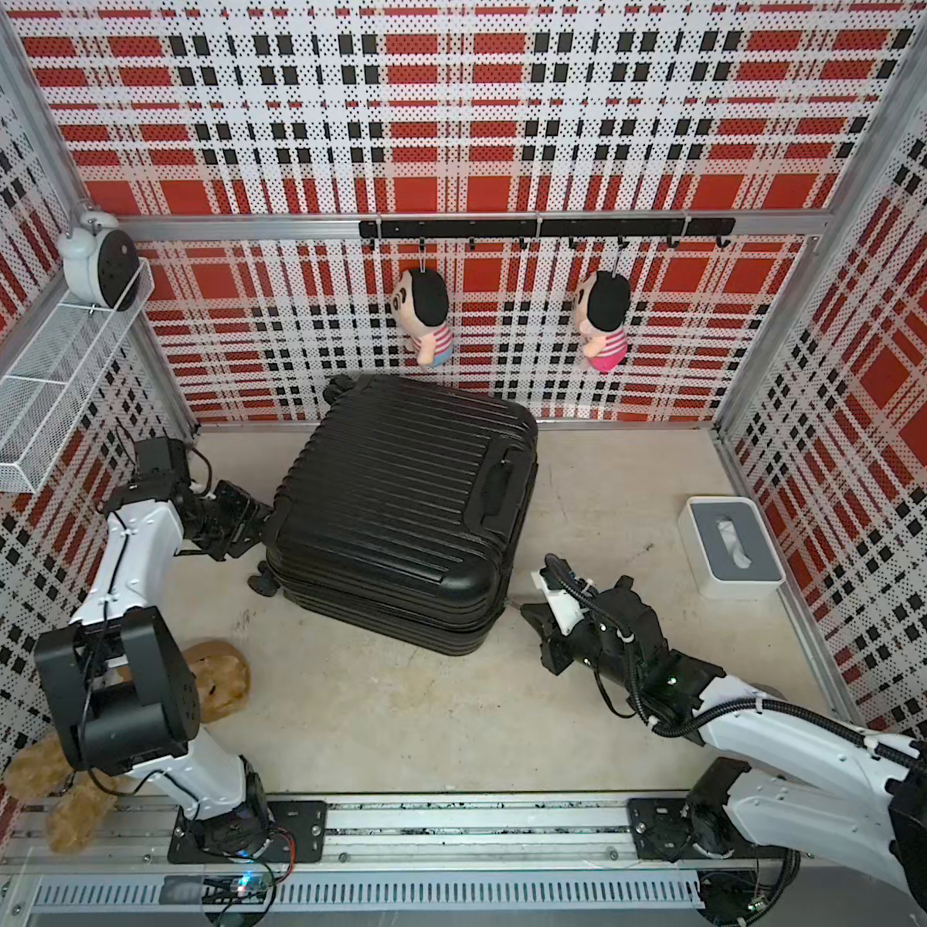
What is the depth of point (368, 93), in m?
0.786
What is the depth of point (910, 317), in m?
0.795
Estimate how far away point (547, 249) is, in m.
0.981
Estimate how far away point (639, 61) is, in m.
0.761
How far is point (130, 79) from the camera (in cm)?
77.3
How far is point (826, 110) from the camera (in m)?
0.809
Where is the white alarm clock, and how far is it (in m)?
(101, 260), 0.795 m
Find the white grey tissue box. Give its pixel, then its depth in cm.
(730, 553), 97.0 cm
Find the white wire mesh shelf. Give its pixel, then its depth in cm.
(18, 435), 70.5 cm
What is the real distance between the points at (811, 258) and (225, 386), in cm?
112.1
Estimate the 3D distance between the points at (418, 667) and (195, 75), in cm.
90.9
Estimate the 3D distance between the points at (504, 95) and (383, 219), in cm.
24.4
